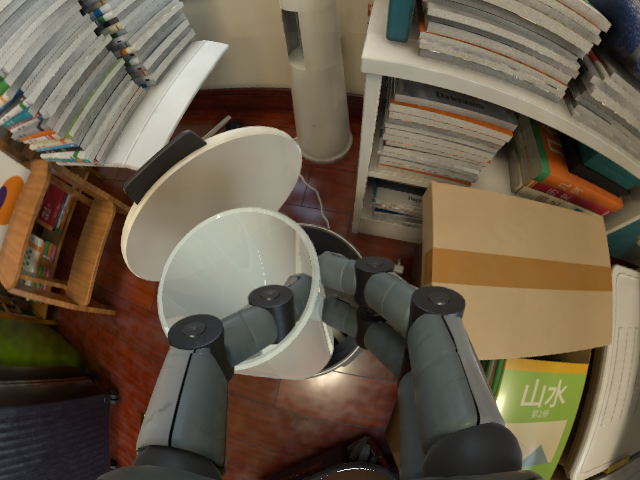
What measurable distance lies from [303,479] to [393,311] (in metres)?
0.67

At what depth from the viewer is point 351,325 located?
4.40 inches

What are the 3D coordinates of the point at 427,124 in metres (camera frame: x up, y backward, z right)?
(0.155, -0.312, 0.144)

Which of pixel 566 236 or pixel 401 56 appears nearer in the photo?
pixel 401 56

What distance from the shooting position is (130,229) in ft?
0.62

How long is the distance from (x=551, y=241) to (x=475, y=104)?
0.24m

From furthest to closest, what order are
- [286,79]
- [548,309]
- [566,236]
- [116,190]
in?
[116,190]
[286,79]
[566,236]
[548,309]

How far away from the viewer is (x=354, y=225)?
71.5 cm

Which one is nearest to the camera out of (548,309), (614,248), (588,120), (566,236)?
(588,120)

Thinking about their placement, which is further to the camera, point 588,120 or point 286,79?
point 286,79

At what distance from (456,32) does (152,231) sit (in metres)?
0.35

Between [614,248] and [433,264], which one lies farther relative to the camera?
[614,248]

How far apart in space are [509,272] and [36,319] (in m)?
1.54

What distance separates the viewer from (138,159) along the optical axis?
0.39 m

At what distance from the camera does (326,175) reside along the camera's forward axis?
841mm

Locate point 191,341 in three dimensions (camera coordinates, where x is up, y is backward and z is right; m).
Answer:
(-0.032, -0.072, -0.040)

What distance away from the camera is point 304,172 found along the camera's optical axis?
2.792 ft

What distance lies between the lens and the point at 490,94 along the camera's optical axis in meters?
0.21

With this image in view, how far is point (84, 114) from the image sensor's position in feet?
0.98

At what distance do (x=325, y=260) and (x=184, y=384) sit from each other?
0.246 ft

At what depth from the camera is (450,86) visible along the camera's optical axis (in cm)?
22.5

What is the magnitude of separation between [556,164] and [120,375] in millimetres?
1356

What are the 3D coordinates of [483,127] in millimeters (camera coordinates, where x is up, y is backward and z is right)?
(147, -279, 213)
